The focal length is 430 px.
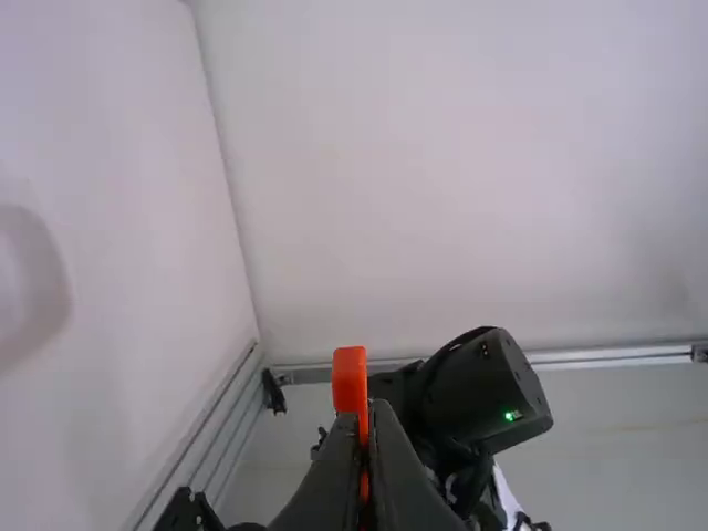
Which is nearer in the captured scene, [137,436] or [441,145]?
[137,436]

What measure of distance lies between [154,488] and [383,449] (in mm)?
631

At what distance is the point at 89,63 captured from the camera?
0.521 meters

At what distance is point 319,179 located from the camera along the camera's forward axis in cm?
88.3

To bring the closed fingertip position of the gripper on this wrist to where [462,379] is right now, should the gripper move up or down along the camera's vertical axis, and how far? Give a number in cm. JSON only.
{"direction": "down", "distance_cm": 2.9}

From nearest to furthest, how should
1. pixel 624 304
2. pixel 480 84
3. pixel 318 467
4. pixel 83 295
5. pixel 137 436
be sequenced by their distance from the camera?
pixel 318 467 → pixel 83 295 → pixel 137 436 → pixel 480 84 → pixel 624 304

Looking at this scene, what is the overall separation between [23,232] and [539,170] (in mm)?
804

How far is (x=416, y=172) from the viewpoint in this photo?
0.859m

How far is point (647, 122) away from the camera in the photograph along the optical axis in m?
0.789

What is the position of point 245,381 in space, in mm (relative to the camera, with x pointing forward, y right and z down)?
(853, -235, 220)

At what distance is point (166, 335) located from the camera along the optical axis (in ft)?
2.084

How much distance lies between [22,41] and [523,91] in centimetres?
73.9

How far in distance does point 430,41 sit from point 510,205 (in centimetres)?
34.3

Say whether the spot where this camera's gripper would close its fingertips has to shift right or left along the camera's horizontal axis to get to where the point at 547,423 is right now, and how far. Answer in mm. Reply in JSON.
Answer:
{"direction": "right", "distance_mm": 107}

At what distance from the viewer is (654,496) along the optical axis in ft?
3.376

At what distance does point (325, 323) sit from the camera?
0.982m

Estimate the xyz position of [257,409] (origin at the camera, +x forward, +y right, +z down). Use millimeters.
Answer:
(876, -216, 285)

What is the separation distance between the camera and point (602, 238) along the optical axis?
866 millimetres

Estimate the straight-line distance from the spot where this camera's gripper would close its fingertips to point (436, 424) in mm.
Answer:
175

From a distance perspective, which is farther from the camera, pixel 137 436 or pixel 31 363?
pixel 137 436

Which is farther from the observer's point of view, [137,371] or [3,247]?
[137,371]

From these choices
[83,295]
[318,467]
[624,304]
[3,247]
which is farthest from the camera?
[624,304]

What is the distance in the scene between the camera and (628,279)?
889 mm

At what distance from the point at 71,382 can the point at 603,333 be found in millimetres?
961

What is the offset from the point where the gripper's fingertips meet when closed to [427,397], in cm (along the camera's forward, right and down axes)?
(16.5, 3.8, 4.2)

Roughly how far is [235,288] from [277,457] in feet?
1.545

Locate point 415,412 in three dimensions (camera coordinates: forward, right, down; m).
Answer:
(0.266, 0.032, 0.088)
